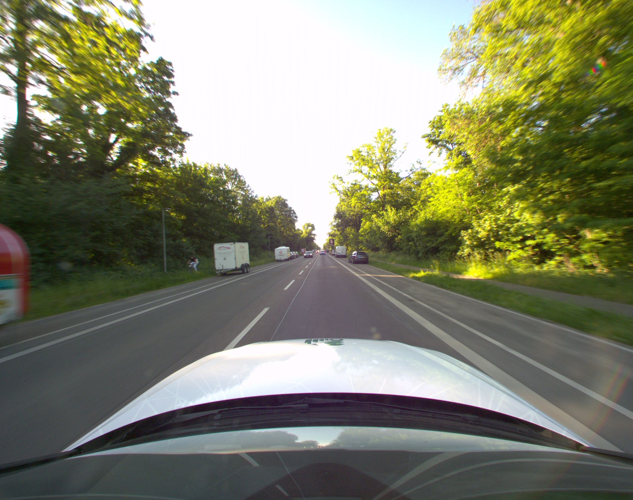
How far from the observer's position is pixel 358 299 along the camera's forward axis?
23.5 ft

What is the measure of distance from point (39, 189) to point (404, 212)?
35.2 m

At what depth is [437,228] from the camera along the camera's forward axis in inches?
838

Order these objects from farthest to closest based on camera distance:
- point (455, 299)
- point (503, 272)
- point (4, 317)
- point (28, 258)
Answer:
point (503, 272) → point (455, 299) → point (28, 258) → point (4, 317)

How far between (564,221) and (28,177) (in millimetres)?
21693

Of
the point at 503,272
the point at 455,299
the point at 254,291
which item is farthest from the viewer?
the point at 503,272

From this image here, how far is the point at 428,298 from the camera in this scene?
24.1 ft

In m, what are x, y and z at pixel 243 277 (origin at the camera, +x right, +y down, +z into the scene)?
(-4.84, 1.80, 14.73)

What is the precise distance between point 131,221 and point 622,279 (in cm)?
2297

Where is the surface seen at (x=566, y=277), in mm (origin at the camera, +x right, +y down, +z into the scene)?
(9851, 1156, 9497)

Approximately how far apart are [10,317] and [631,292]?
49.9 ft

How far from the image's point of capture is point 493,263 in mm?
16096

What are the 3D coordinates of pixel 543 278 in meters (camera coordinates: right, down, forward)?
(9.08, 1.22, 9.64)

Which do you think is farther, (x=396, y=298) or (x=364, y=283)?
(x=364, y=283)

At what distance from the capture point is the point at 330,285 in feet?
33.4

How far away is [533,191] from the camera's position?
12.1 meters

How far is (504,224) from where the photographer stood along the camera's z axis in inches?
626

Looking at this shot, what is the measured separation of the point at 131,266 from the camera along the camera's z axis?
59.8 feet

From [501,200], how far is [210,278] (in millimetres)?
20691

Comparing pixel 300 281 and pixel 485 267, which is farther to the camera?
pixel 485 267

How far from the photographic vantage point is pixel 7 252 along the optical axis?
440 cm

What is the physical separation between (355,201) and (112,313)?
3418 centimetres

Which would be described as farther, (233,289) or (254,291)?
(233,289)
